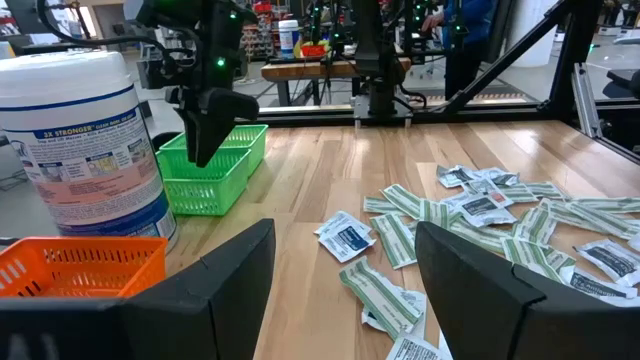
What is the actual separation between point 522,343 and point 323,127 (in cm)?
71.0

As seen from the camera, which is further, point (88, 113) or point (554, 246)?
point (554, 246)

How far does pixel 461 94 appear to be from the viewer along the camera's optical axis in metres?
0.710

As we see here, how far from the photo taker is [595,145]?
0.563 metres

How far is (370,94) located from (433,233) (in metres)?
0.666

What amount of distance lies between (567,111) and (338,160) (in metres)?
0.509

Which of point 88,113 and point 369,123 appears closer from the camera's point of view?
point 88,113

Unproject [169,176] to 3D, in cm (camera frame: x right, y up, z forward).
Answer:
(-24.9, 1.1, 52.8)

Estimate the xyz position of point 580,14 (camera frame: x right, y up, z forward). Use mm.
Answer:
(483, 316, 601)

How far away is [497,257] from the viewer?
0.256 feet

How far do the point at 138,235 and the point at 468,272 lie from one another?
34.1cm

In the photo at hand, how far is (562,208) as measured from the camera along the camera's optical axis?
0.395 meters

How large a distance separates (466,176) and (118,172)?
44.7 cm

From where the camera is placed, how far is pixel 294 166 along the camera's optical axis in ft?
1.865

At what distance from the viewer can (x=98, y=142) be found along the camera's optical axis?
282 millimetres

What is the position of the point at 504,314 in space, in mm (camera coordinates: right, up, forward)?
(37, -26, 65)

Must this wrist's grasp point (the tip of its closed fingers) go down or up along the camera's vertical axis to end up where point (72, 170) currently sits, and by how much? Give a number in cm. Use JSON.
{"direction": "up", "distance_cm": 3.0}

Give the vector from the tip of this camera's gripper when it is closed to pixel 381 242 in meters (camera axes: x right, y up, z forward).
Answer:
(0.057, -0.048, 0.256)

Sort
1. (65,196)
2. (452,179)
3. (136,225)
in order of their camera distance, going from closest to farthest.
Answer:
(65,196)
(136,225)
(452,179)

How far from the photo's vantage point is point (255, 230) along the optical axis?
0.095m

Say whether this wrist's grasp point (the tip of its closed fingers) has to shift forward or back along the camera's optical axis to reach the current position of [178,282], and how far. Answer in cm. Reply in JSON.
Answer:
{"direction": "back", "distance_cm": 4.5}

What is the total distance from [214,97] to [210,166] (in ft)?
0.640

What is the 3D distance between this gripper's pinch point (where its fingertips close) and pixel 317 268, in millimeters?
235

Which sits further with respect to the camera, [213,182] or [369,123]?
[369,123]

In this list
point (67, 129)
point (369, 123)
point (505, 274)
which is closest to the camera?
point (505, 274)

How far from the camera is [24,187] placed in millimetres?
2725

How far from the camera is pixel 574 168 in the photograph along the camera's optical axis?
0.492 meters
